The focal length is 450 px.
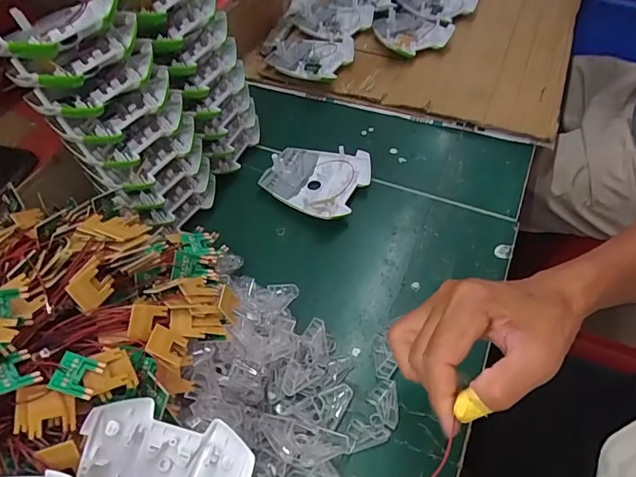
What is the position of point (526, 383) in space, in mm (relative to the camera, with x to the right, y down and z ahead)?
(114, 79, 247)

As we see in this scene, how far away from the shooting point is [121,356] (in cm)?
30.1

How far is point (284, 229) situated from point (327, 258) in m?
0.057

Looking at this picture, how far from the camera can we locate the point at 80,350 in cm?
29.4

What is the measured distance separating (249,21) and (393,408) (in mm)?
555

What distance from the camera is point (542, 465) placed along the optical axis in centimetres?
50.9

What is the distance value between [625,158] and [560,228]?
150mm

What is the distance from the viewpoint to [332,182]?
0.507 m

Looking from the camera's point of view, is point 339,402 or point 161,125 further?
point 161,125

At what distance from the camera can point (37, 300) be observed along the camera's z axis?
0.957 ft

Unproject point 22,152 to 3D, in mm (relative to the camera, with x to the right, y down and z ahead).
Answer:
(-273, -79, 418)

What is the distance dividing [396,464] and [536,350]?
0.502 ft

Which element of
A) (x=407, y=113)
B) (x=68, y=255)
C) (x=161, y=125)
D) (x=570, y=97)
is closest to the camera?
(x=68, y=255)

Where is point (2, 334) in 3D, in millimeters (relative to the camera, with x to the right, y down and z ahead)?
(-183, 56, 261)

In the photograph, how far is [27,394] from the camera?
266mm

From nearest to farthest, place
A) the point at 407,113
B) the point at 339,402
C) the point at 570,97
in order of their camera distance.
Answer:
the point at 339,402, the point at 407,113, the point at 570,97

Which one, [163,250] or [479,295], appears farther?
[163,250]

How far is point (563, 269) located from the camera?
0.308 meters

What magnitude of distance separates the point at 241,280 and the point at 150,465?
17.5 centimetres

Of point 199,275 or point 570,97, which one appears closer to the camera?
point 199,275

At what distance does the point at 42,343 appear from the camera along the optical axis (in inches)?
11.41

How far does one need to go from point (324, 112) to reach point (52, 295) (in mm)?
421

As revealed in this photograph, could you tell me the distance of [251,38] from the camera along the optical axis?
2.180 ft
